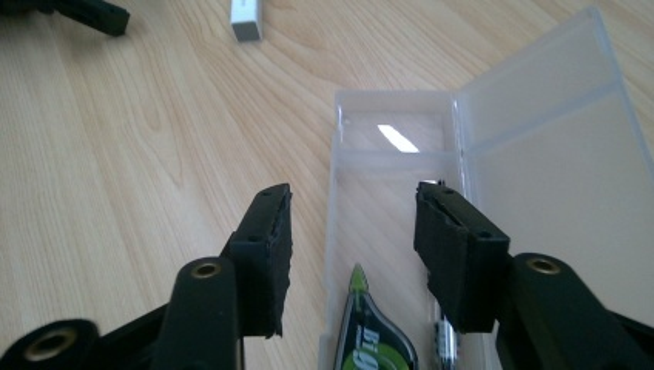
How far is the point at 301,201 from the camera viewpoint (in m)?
0.20

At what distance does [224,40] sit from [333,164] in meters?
0.14

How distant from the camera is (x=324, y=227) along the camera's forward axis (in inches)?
7.50

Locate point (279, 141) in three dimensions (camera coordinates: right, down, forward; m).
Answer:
(-0.030, -0.028, 0.215)

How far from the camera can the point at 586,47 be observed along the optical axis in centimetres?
13.8

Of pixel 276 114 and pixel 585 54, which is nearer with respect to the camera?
pixel 585 54

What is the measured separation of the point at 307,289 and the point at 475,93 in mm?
157

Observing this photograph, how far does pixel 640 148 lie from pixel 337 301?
0.14m

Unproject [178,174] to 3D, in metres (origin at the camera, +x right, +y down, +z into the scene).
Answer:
(-0.093, -0.006, 0.209)

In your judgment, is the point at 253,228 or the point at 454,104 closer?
the point at 253,228

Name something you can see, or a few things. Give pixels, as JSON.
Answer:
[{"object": "clear plastic hinged case", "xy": [401, 191]}]

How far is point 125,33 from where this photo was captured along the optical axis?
0.864 ft

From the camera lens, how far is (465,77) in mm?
226

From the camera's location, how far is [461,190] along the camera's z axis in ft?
0.64

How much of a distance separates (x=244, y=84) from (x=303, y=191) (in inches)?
3.70

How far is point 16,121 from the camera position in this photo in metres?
0.23

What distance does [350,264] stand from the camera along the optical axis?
0.18m

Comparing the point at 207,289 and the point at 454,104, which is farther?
the point at 454,104
